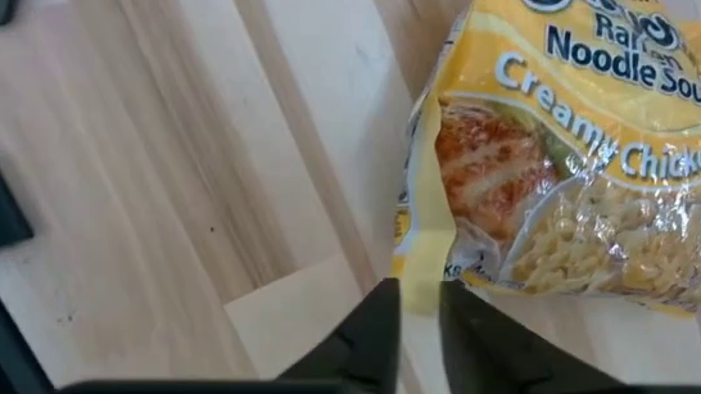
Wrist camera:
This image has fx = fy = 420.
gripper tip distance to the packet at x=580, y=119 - 0.063 metres
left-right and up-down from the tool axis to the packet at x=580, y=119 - right: 0.043 metres and up: 0.043 metres
